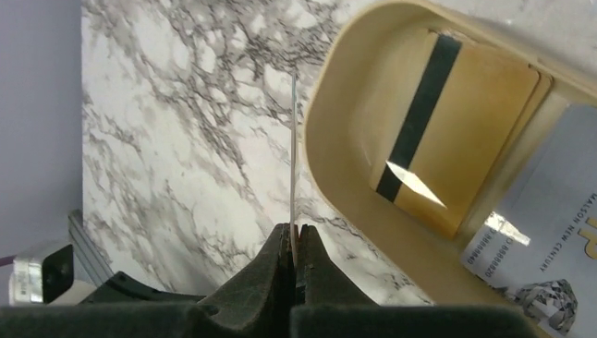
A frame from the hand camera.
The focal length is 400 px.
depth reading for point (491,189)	0.173 m
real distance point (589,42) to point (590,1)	0.015 m
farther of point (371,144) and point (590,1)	point (371,144)
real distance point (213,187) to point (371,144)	0.183 m
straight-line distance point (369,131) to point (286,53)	0.089 m
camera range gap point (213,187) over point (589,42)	0.206 m
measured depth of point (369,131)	0.217 m
